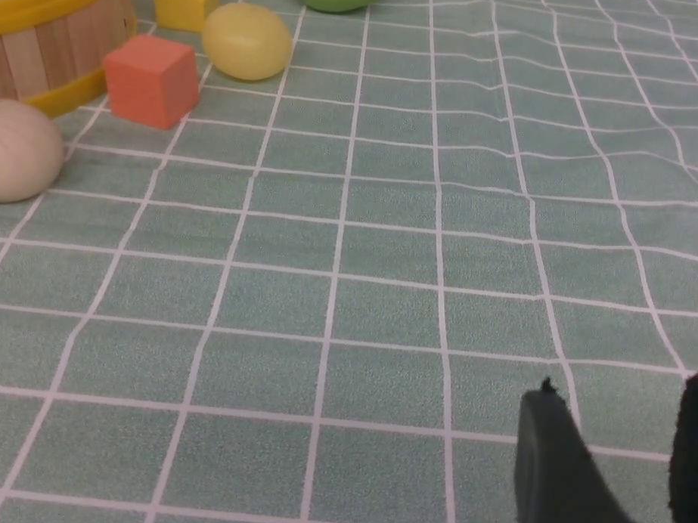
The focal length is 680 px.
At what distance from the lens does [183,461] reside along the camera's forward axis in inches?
8.69

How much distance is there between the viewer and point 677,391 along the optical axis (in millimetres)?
251

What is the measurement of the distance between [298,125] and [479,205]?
115 millimetres

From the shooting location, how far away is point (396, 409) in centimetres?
24.0

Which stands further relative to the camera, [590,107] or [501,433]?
[590,107]

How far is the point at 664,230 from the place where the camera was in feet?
1.054

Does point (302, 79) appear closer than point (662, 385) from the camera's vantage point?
No

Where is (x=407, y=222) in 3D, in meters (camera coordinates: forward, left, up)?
(0.320, -0.027, 0.018)

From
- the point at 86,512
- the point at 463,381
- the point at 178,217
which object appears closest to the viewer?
the point at 86,512

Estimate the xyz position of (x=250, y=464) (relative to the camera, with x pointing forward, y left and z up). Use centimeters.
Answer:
(22.1, 3.2, -6.6)

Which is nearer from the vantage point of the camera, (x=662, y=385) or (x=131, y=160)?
(x=662, y=385)

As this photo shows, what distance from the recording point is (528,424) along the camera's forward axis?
0.099 m

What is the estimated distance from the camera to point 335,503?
0.212 meters

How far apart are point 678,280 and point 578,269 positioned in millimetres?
42

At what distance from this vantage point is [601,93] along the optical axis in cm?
42.1

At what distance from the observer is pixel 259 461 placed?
22.2 centimetres

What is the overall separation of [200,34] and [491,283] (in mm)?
285

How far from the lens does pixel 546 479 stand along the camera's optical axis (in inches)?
3.35

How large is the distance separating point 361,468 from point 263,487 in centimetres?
3.2

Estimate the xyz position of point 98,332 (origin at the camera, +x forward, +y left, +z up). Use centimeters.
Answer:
(26.2, 9.5, -2.7)

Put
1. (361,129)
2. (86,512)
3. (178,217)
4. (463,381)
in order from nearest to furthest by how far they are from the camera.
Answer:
(86,512) < (463,381) < (178,217) < (361,129)

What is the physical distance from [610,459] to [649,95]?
0.273 m

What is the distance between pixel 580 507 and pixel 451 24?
0.455m
